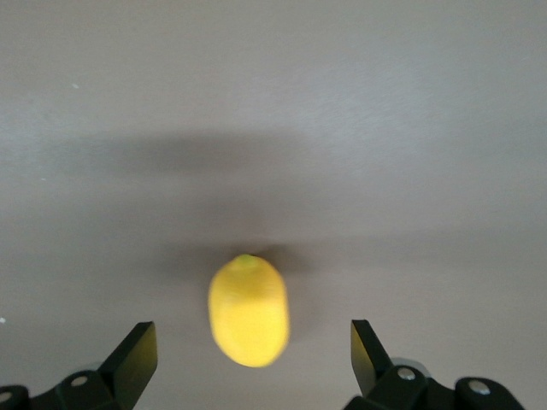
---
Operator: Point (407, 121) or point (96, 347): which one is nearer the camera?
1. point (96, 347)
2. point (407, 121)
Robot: 2. point (407, 121)
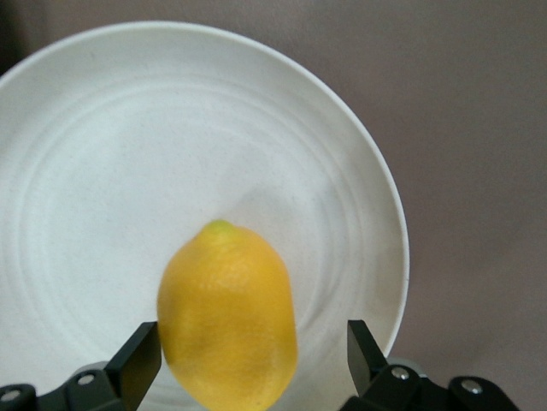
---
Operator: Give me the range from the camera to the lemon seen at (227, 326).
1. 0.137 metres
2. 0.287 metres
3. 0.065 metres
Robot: 1. 0.137 metres
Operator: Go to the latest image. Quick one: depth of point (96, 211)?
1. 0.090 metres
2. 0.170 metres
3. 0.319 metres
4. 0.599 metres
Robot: 2. 0.170 metres
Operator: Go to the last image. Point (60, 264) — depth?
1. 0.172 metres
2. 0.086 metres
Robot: 1. 0.172 metres
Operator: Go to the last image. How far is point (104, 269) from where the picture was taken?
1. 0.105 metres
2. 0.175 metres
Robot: 2. 0.175 metres
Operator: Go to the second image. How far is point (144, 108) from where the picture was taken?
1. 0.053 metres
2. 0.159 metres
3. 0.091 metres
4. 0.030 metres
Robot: 2. 0.159 metres
